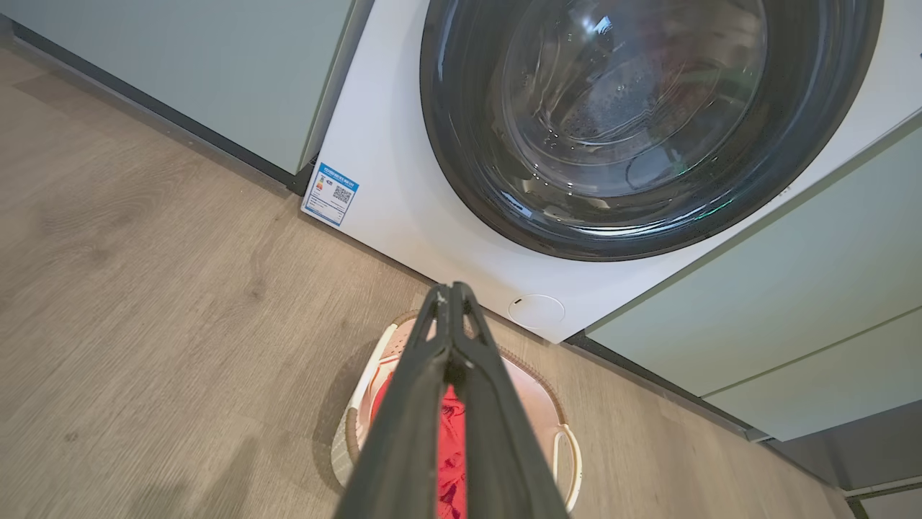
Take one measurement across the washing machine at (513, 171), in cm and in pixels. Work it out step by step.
True span: about 75.2 cm
Opposite edges: (314, 171), (831, 171)
Span in pixels = 831 - 314 = 517 px
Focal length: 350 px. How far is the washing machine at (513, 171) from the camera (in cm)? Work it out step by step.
Depth = focal length * true span / span in pixels = 350 * 75.2 / 517 = 50.9 cm
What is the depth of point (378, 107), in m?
0.483
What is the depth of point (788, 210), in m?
0.508
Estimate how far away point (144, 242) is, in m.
0.495
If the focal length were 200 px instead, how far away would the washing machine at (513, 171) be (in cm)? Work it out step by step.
Depth = focal length * true span / span in pixels = 200 * 75.2 / 517 = 29.1 cm
